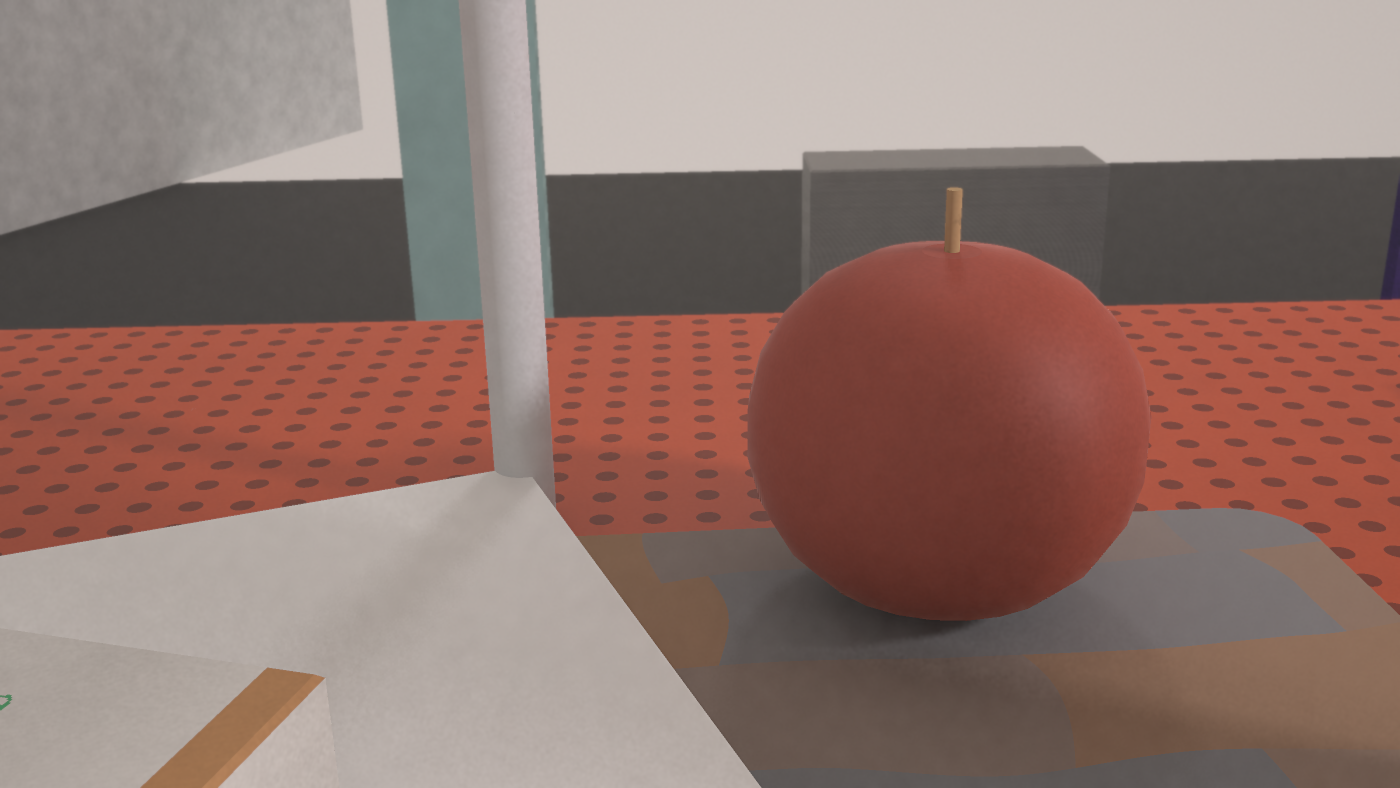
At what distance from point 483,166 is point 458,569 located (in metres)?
0.072

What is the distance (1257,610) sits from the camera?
242 mm

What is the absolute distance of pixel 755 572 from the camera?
0.258 meters

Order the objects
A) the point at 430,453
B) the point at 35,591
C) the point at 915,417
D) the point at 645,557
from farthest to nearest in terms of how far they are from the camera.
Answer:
the point at 430,453, the point at 645,557, the point at 35,591, the point at 915,417

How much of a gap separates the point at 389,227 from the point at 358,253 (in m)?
0.281

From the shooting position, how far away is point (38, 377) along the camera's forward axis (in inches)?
14.49

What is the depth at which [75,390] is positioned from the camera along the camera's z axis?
0.358 meters

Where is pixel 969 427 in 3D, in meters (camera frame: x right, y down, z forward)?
(0.039, 0.005, 0.207)

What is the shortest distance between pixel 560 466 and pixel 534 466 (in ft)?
0.104

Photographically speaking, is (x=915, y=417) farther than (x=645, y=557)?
No

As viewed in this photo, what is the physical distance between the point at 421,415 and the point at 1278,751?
0.675 feet

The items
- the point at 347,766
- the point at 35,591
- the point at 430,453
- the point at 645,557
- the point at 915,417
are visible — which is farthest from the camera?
the point at 430,453

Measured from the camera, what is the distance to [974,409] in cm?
20.7

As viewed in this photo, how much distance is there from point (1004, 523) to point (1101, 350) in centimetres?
3.1

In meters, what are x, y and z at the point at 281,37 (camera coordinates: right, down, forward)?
(-1.475, -1.257, 4.992)

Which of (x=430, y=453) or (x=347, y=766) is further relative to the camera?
(x=430, y=453)

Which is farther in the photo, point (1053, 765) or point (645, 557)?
point (645, 557)

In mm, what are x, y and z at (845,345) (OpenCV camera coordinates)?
(22, -7, 217)

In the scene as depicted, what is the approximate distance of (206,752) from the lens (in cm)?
14.6

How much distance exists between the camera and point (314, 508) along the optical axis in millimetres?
264

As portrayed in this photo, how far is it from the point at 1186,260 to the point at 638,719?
3555 millimetres

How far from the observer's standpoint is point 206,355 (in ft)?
1.253

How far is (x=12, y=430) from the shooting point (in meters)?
0.333
